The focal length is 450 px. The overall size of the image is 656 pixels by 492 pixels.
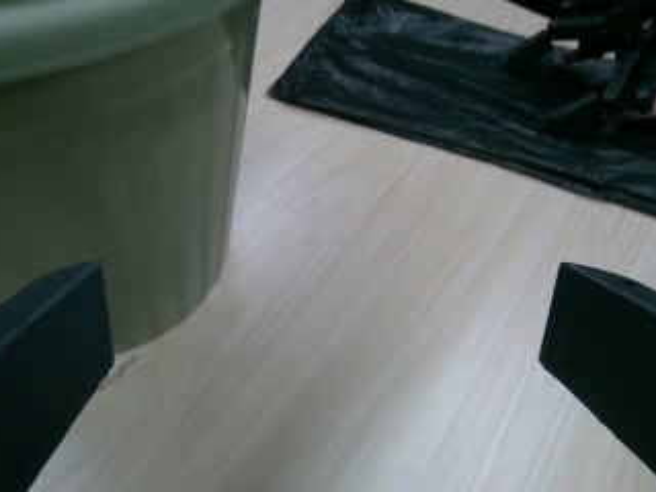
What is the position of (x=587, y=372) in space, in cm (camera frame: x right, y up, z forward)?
(4.5, -2.2, 8.2)

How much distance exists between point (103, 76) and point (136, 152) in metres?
0.031

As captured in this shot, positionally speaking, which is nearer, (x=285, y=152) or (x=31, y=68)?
(x=31, y=68)

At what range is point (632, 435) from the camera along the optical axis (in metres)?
0.074

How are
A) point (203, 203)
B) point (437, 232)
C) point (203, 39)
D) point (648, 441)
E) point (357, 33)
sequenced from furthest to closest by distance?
point (357, 33) > point (437, 232) > point (203, 203) > point (203, 39) > point (648, 441)

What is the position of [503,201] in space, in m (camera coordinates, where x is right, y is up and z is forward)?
(0.135, 0.034, 0.358)

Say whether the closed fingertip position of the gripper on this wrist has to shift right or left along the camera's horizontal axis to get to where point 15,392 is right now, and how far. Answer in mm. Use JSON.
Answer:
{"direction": "left", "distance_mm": 41}

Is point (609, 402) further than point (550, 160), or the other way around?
point (550, 160)

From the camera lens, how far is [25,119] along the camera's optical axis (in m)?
0.099

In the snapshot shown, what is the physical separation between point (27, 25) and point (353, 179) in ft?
0.914

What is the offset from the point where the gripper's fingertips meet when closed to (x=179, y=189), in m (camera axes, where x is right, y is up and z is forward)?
(-0.055, 0.029, 0.050)

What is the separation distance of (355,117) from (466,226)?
5.27 inches

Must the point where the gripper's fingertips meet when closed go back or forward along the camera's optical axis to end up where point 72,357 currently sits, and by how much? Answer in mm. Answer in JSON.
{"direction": "back", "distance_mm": 45}

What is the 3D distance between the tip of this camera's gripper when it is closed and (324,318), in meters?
0.163

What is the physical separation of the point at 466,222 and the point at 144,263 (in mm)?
240

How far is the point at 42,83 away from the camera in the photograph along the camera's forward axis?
0.095 m

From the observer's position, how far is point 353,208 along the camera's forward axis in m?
0.329

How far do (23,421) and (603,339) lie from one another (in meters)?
0.091

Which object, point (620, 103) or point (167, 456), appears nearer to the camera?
point (167, 456)

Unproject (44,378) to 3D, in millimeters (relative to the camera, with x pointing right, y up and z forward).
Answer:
(-42, -20, 62)

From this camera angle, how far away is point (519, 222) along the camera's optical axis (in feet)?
1.143

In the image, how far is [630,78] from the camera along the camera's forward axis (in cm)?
38.6

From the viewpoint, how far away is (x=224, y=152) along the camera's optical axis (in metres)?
0.180

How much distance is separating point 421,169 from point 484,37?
0.753ft

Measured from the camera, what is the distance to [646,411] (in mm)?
72

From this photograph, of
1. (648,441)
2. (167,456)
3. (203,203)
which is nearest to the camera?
(648,441)

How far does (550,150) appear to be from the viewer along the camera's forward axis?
1.314ft
